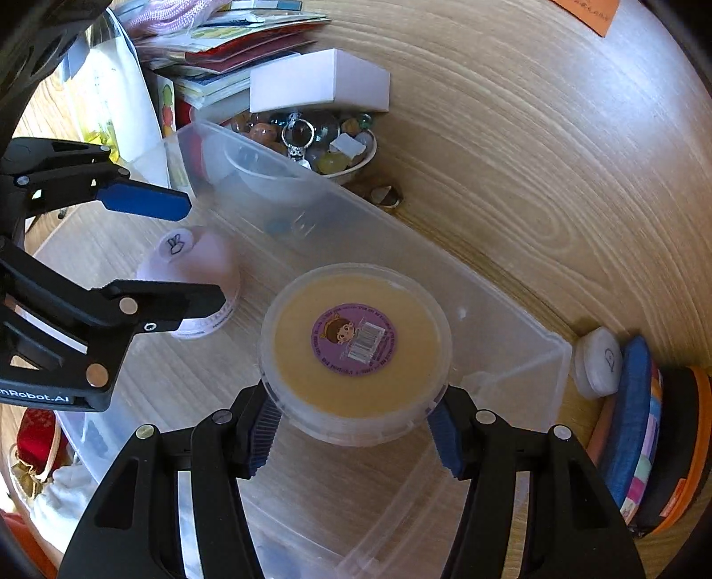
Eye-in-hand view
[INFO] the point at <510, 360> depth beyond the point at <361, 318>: 0.030m
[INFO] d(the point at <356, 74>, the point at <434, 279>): 0.128m
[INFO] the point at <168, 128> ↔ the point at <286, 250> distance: 0.132m
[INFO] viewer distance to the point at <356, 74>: 0.123m
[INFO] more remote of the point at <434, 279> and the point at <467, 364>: The point at <467, 364>
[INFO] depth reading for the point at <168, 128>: 0.136m
